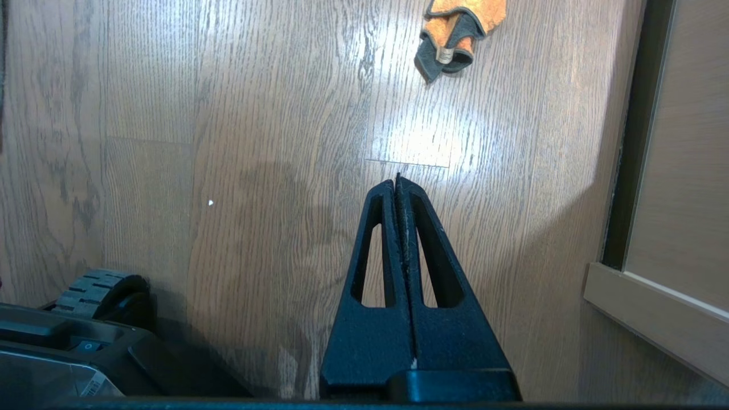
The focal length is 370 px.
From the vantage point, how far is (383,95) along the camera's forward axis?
54.6cm

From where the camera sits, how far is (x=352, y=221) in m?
0.561

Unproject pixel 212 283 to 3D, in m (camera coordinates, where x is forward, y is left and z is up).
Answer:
(0.566, 0.235, -0.126)

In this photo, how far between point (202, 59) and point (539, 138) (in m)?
0.519

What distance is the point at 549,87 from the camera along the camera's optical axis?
1.809 ft

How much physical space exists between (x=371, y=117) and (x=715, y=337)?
1.556ft

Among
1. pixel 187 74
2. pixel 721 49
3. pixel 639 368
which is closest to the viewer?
pixel 721 49

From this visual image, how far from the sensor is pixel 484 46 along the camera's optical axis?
543mm

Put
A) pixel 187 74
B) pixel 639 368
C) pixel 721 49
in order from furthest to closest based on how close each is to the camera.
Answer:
pixel 639 368, pixel 187 74, pixel 721 49

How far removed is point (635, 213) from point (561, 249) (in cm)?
11.7

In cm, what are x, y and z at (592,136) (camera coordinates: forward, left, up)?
(55.6, -35.4, 10.3)

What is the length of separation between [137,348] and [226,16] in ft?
1.473

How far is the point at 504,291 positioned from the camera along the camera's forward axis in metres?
0.580

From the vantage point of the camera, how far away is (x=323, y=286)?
1.881 ft

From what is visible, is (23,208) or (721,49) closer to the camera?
(721,49)

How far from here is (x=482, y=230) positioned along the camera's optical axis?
1.872 ft

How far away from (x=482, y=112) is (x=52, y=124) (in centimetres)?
64.2

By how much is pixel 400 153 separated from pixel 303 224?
183 mm

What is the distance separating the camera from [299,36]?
534mm

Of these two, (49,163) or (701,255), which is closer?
(701,255)

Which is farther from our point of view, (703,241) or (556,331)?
(556,331)

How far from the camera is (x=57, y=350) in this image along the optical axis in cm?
32.2

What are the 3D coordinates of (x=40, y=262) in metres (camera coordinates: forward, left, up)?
(0.556, 0.499, -0.093)
